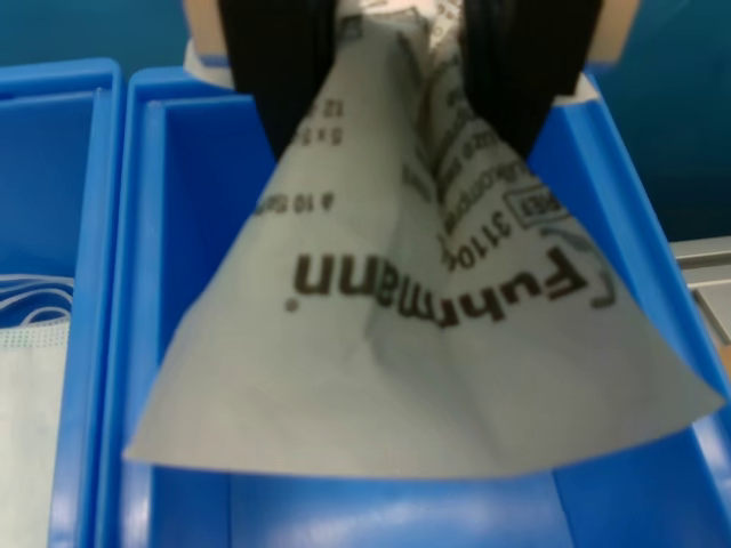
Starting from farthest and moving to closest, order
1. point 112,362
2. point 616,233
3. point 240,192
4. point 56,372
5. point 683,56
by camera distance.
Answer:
point 683,56 > point 56,372 > point 240,192 > point 616,233 > point 112,362

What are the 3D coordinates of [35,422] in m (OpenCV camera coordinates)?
(-0.131, 0.059, 0.280)

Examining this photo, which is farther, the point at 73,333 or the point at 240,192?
the point at 240,192

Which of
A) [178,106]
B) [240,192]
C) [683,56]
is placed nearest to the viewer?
[178,106]

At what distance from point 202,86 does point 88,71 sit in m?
0.04

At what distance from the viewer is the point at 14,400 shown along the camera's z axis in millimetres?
285

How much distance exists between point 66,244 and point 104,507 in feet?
0.54

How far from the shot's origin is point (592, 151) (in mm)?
221

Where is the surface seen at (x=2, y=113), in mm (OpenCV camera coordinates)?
(-118, -51, 230)

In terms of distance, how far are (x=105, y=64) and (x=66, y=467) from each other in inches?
5.04

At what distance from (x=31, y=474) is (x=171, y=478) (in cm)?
11.9

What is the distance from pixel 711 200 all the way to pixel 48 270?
42.5 centimetres

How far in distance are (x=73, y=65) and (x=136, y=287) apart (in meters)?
0.09

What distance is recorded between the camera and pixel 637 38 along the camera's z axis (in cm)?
38.5

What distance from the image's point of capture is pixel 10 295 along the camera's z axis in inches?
12.06

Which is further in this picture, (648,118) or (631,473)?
(648,118)

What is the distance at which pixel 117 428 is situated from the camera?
6.57 inches

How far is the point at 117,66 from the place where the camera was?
0.23 meters

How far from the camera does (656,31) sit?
0.38 metres

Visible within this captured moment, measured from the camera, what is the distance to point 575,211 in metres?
0.23

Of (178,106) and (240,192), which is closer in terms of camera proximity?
(178,106)

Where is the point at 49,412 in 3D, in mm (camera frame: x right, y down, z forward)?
(-126, 56, 282)

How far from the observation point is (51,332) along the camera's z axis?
304 millimetres
